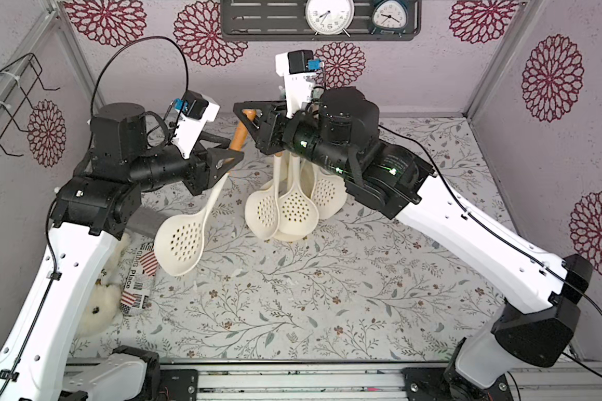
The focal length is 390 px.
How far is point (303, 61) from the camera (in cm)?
51.8
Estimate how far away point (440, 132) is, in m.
1.20
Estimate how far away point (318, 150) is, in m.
0.51
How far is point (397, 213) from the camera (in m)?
0.48
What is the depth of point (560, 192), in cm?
91.2
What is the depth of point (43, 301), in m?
0.41
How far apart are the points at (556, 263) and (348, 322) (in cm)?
50.2
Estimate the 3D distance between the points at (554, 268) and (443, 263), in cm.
52.7
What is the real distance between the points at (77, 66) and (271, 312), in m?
0.84
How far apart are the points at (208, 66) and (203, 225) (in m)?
0.59
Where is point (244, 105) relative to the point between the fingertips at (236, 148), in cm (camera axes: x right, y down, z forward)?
1.9, -6.5, -7.0
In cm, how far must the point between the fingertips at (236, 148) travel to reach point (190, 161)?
10.6
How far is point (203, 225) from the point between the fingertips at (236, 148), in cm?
15.7
